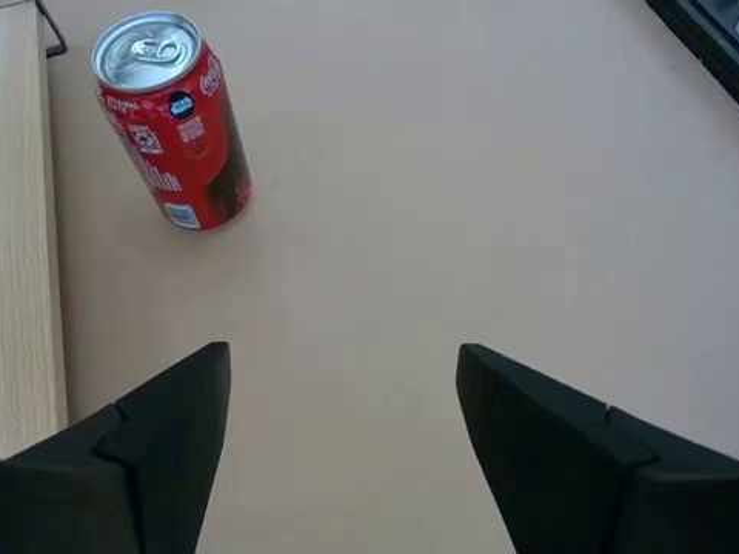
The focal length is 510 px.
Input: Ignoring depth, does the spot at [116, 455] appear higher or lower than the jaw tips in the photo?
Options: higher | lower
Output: lower
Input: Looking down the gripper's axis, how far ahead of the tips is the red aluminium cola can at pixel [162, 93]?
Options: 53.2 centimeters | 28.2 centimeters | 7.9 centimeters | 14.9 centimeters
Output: 14.9 centimeters
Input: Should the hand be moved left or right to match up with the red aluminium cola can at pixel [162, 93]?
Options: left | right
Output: left
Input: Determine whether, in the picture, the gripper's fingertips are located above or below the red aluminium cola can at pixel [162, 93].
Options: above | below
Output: below
